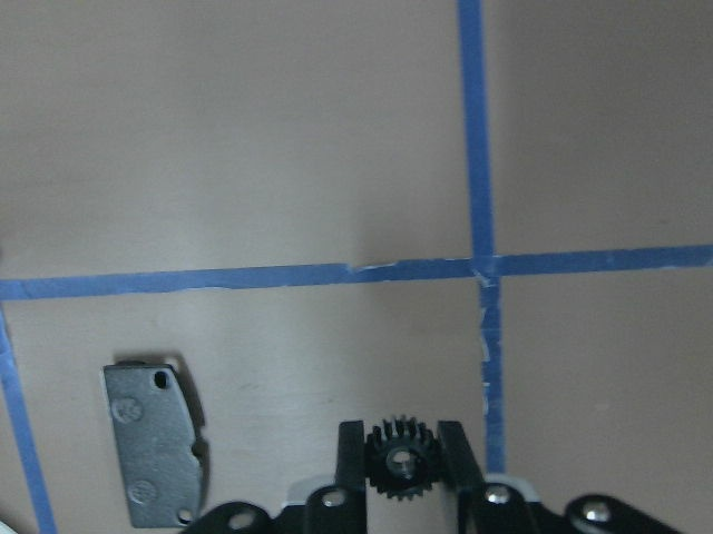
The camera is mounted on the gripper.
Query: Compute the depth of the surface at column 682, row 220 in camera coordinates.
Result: Approx. 22.9 centimetres
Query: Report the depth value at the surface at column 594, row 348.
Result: Approx. 24.4 centimetres
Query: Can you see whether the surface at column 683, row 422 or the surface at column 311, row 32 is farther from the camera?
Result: The surface at column 683, row 422
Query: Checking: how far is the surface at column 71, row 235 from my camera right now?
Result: Approx. 24.1 centimetres
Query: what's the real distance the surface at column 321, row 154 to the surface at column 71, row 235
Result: Approx. 12.4 centimetres
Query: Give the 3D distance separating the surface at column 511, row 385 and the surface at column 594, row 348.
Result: Approx. 4.2 centimetres
